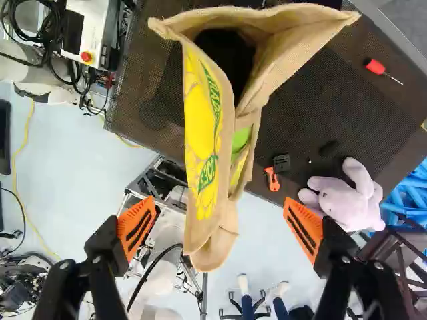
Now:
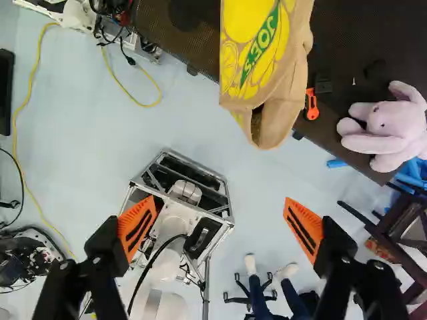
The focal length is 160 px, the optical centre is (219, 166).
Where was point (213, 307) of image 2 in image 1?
out of view
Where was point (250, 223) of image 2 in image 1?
[241, 246]
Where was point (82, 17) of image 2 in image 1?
[67, 97]
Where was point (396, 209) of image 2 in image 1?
[374, 242]
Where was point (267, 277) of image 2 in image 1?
[260, 295]
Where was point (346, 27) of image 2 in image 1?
[299, 118]
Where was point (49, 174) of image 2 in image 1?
[48, 207]
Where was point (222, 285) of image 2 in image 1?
[218, 302]
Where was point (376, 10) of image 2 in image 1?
[329, 101]
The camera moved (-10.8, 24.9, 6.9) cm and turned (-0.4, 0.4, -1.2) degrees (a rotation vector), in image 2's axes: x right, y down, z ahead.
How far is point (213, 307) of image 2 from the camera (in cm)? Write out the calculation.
In image 1: out of view, so can't triangulate
Estimated depth ~ 207.0 cm
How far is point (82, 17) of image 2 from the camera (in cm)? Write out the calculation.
In image 1: (67, 97)
Lens distortion: too large to triangulate
Estimated depth ~ 54.6 cm
